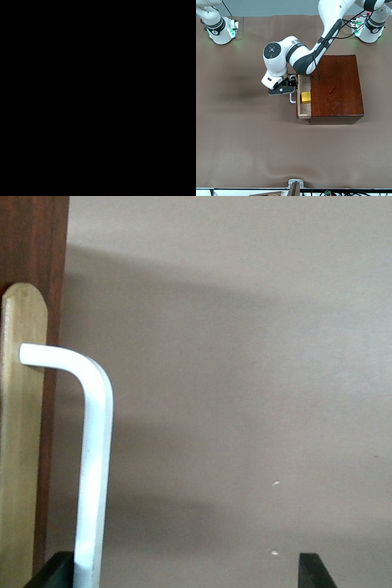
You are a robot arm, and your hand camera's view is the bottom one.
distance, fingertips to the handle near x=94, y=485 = 6.1 centimetres
